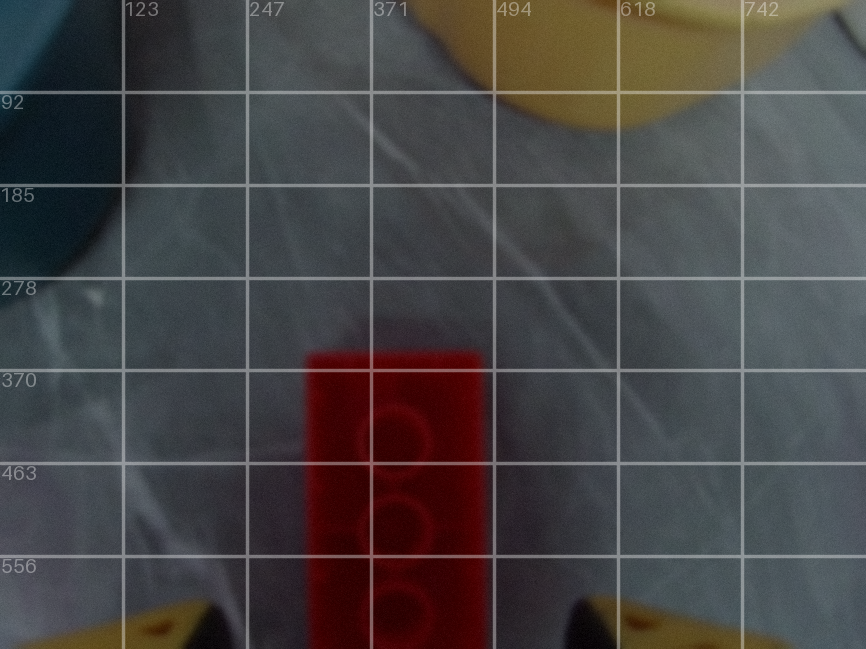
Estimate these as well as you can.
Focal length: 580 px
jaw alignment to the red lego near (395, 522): left 0.4 centimeters; up 1.2 centimeters
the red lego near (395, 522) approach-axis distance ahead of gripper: 1.5 centimeters
